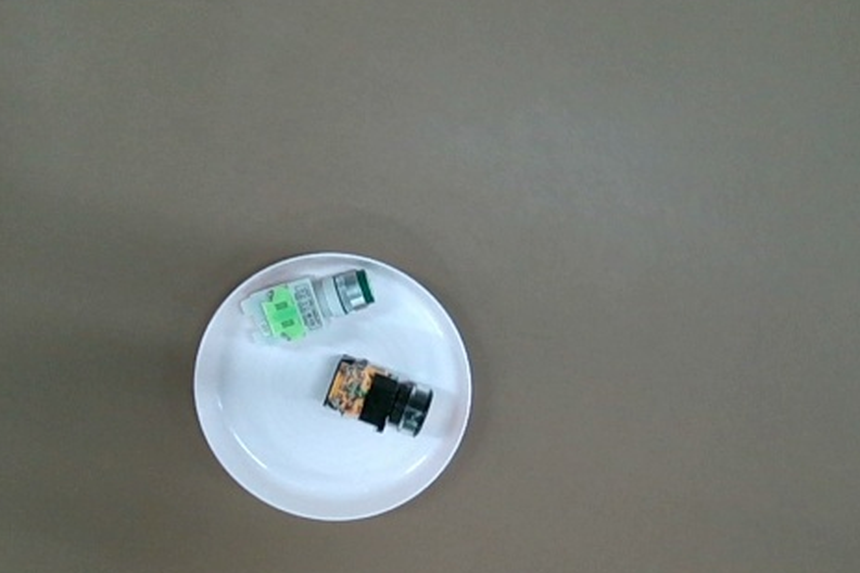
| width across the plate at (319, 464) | 18.5 cm |
